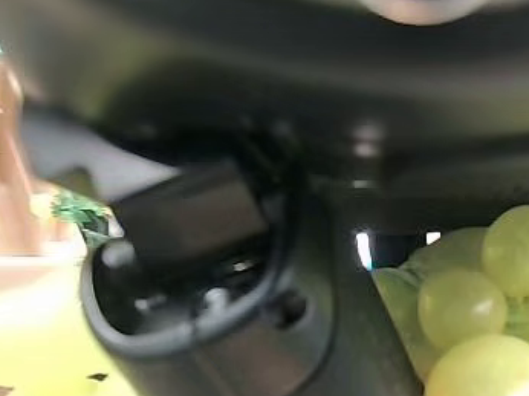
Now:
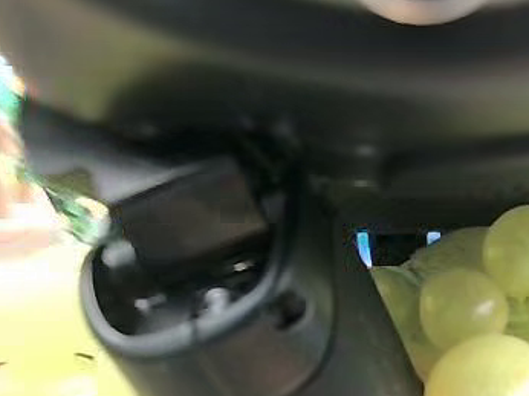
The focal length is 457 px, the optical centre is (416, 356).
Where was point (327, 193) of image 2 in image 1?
on the gripper
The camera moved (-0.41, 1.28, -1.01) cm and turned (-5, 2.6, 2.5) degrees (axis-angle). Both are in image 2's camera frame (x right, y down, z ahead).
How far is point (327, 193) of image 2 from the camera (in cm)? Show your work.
Match in image 1: it moves with the camera, so can't triangulate
Depth by eye ~ 6.5 cm
